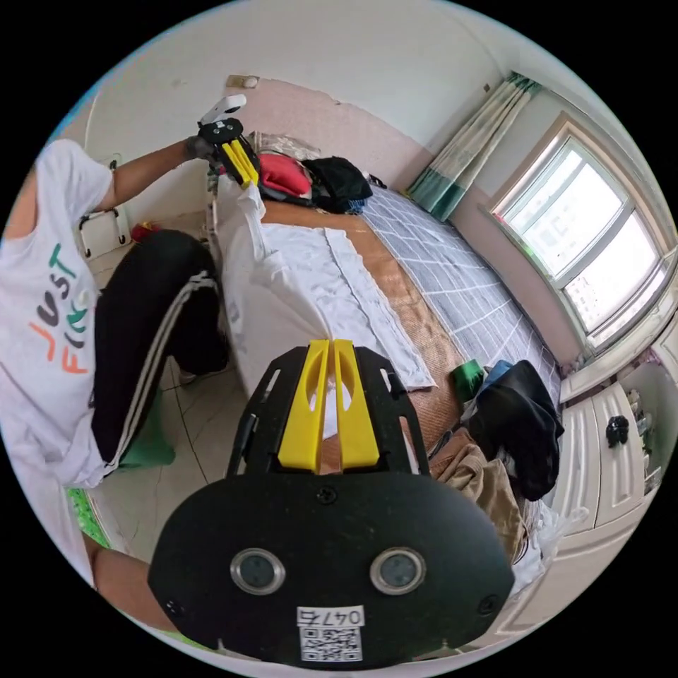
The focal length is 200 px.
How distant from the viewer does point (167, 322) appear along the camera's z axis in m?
0.262

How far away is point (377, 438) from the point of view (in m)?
0.066

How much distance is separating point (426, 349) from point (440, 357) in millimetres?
60

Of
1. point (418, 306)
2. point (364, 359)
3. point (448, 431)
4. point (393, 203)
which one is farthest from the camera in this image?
point (393, 203)

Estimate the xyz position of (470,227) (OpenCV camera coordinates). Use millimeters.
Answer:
(1361, -1235, 1617)

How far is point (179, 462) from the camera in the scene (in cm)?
53.9

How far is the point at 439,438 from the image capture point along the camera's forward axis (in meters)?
0.451

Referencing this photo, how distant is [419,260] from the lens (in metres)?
0.903

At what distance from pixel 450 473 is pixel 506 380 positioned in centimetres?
28.1

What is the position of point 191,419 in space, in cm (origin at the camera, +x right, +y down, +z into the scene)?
(-61.9, 30.8, 65.0)

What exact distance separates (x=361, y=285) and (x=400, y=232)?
0.675m

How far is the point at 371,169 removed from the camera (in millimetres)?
1408

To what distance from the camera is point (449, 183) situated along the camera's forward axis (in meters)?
1.382

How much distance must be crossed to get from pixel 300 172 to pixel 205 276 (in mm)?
688

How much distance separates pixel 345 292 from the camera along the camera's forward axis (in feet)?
1.856

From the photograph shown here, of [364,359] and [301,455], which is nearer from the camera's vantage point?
[301,455]

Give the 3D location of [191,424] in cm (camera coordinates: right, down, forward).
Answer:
(-61.5, 32.6, 64.0)

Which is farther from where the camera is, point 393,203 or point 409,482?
point 393,203

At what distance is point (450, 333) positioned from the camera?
2.312 ft

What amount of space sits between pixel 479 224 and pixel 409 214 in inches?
36.46

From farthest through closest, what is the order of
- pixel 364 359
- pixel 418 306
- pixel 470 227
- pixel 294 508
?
pixel 470 227 > pixel 418 306 > pixel 364 359 > pixel 294 508

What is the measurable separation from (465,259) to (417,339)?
125.8 cm
